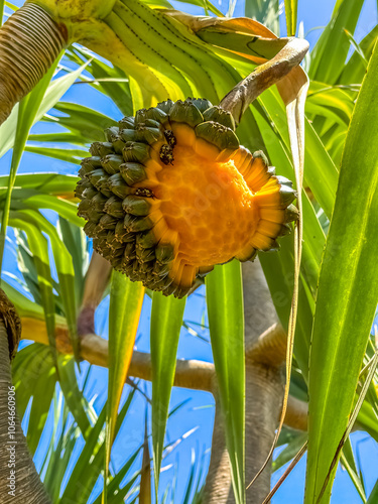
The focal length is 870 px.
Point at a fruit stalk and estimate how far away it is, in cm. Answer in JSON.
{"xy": [264, 78], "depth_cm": 68.9}
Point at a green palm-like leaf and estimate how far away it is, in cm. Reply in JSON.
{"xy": [162, 365], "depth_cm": 106.2}
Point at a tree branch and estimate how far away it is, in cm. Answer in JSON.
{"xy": [183, 368], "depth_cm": 151.3}
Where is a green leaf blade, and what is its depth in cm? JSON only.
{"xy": [120, 346], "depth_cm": 96.9}
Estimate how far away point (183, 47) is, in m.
0.879
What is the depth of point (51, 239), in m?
1.562
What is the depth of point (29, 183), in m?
1.543
